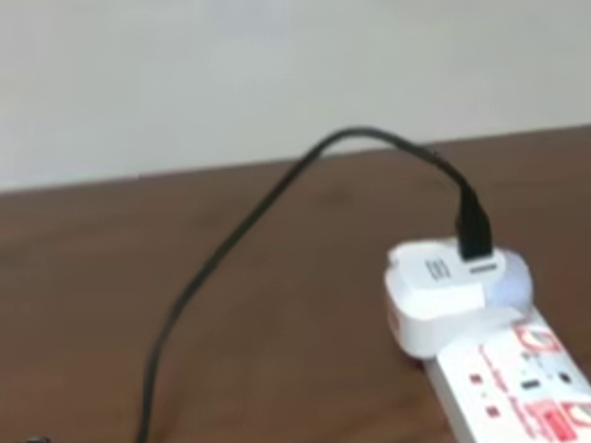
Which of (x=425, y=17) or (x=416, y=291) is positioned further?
(x=425, y=17)

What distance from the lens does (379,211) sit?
0.536 metres

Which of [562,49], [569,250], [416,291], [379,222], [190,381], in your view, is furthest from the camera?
[562,49]

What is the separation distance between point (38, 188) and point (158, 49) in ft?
0.483

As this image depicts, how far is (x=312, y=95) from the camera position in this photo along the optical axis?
23.93 inches

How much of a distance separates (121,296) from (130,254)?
2.01 inches

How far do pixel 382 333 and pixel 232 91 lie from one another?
268 mm

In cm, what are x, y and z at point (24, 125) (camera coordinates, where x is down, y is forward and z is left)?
(-7.1, 59.8, 19.6)

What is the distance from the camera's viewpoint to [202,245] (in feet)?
1.699

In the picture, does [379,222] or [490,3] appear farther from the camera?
[490,3]

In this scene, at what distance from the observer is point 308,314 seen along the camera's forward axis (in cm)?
43.2

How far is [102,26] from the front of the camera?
570 millimetres

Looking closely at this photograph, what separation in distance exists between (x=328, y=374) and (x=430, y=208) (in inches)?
7.47

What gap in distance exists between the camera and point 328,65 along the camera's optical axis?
23.55 inches

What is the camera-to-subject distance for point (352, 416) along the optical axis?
352 millimetres

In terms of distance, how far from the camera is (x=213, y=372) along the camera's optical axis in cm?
39.8

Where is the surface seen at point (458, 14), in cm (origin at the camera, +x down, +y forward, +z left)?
(-16.5, 58.8, -13.1)

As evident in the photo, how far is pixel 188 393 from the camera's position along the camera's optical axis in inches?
15.18

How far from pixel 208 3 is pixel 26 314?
0.254 m

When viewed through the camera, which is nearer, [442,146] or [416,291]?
[416,291]

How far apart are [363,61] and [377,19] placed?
0.113 ft

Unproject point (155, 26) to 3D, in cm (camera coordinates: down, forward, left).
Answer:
(-14.2, 57.3, 9.8)

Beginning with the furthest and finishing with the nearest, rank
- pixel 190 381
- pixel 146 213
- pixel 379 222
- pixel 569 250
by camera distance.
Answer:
pixel 146 213 → pixel 379 222 → pixel 569 250 → pixel 190 381
